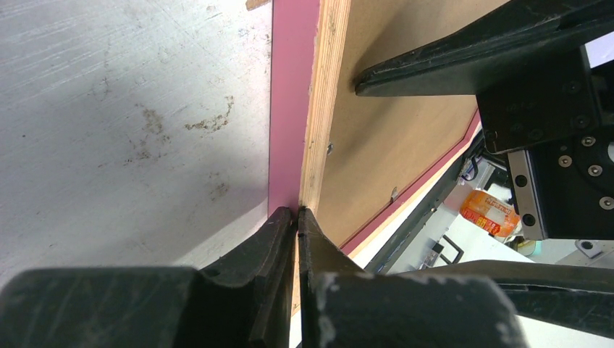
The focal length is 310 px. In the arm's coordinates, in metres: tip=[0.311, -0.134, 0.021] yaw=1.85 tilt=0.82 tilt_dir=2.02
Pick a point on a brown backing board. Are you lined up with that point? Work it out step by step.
Brown backing board: pixel (393, 133)
Spot straight below the gripper: (270, 195)
Error right in the image ~ 0.106 m
Error up in the image ~ -0.013 m, ignoring height (the point only appears above the landing spot because of the viewpoint)
Image right, in the arm's axes = (cos(yaw), sin(yaw)) = (cos(1.85), sin(1.85)) = (-0.276, 0.961)
Image up, in the arm's axes = (-sin(yaw), cos(yaw)) = (-0.961, -0.276)
Move = error right * image right + error up * image up = 0.106 * (-0.276, 0.961) + (-0.013) * (-0.961, -0.276) = (-0.017, 0.105) m
New position = tip + move = (0.311, -0.134) + (-0.017, 0.105) = (0.294, -0.029) m
Length of the move = sqrt((-0.017)**2 + 0.105**2) = 0.106 m
Lined up (within 0.02 m)? 0.106 >= 0.02, so no
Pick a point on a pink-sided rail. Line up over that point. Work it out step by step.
Pink-sided rail: pixel (391, 208)
Spot straight below the gripper: (270, 195)
Error right in the image ~ 0.126 m
Error up in the image ~ -0.105 m
Image right, in the arm's axes = (cos(yaw), sin(yaw)) = (cos(1.85), sin(1.85)) = (-0.276, 0.961)
Image up, in the arm's axes = (-sin(yaw), cos(yaw)) = (-0.961, -0.276)
Move = error right * image right + error up * image up = 0.126 * (-0.276, 0.961) + (-0.105) * (-0.961, -0.276) = (0.066, 0.150) m
New position = tip + move = (0.311, -0.134) + (0.066, 0.150) = (0.377, 0.016) m
Length of the move = sqrt(0.066**2 + 0.150**2) = 0.164 m
Already lined up (within 0.02 m)? 0.164 >= 0.02, so no
